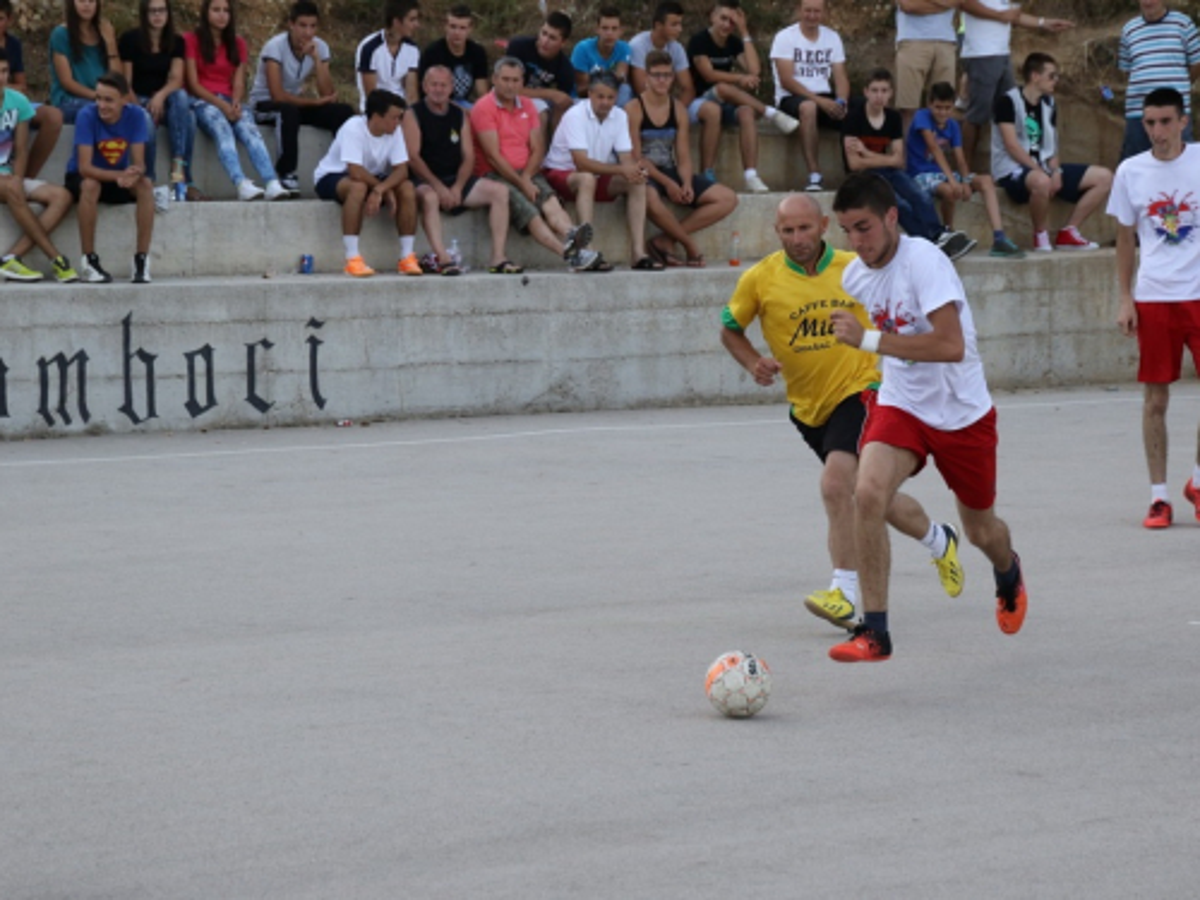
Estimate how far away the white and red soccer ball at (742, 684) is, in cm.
699.2
